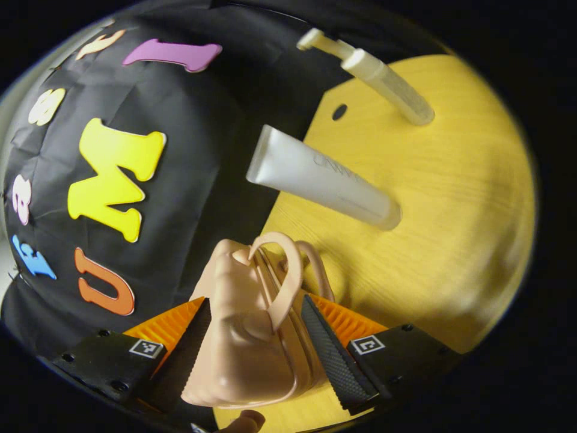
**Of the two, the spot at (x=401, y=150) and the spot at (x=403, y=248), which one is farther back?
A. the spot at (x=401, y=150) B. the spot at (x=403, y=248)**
A. the spot at (x=401, y=150)

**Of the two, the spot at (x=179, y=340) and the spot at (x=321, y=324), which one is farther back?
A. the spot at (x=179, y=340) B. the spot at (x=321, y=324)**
B. the spot at (x=321, y=324)

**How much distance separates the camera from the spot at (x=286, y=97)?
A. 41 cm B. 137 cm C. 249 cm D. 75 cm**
A. 41 cm

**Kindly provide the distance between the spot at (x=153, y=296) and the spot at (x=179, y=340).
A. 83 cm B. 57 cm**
B. 57 cm

